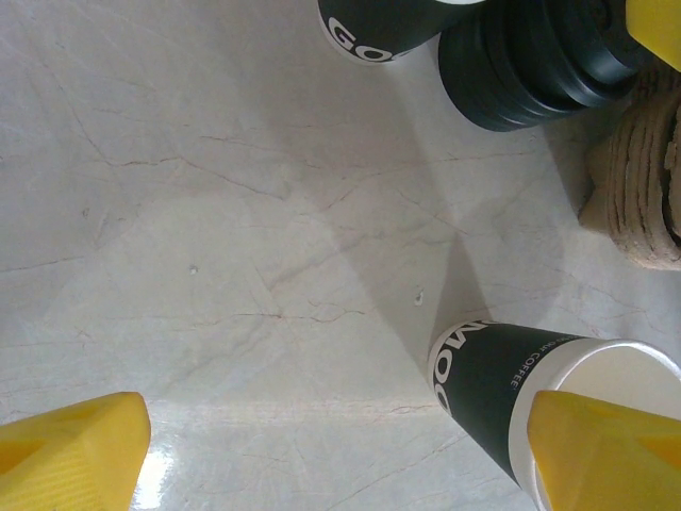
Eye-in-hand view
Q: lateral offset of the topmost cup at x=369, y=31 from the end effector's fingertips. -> To line the gripper up with the topmost cup at x=369, y=31, it needs to move 1.7 centimeters right.
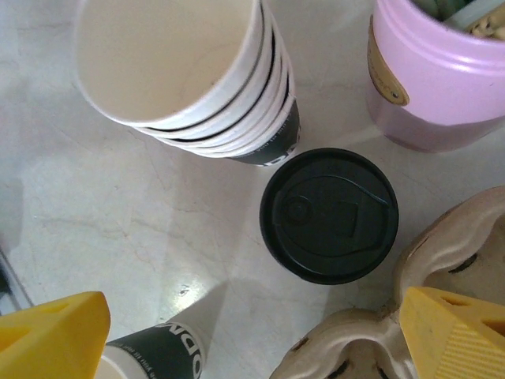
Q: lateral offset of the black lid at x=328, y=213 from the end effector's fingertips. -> To line the gripper up with the black lid at x=328, y=213, it needs to move 4.7 centimeters right.
